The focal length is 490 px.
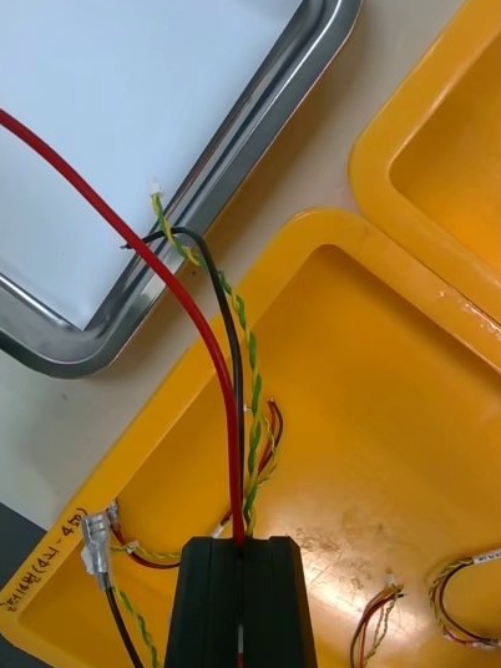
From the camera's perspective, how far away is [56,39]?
0.233 meters

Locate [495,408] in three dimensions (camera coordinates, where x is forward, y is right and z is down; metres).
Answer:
(0.287, 0.141, 0.043)

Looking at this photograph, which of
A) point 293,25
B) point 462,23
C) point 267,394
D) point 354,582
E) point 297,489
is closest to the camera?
point 462,23

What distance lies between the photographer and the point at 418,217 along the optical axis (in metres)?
0.190

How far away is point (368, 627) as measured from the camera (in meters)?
0.349

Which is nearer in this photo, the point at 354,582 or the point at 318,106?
the point at 318,106

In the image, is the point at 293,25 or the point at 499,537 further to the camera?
the point at 499,537

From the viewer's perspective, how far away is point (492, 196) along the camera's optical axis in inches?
9.72

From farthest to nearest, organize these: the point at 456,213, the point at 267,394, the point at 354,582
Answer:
1. the point at 354,582
2. the point at 267,394
3. the point at 456,213

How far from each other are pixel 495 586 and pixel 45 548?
11.15 inches

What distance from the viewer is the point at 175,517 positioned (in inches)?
12.93

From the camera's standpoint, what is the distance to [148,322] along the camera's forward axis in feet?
0.936

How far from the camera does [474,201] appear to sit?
24.8 cm

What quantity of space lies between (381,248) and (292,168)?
8.1 cm

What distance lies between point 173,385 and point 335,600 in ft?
0.721

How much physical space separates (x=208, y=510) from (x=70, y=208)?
0.206 meters

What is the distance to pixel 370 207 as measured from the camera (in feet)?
0.623

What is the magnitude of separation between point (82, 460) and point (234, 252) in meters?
0.172

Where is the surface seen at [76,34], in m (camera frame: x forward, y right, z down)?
(0.231, -0.085, -0.147)

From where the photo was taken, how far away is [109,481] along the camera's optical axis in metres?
0.244

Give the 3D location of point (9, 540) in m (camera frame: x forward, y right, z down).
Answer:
(0.994, -0.486, 0.415)

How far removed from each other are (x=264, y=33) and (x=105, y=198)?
115 millimetres

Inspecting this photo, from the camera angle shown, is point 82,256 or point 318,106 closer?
point 318,106
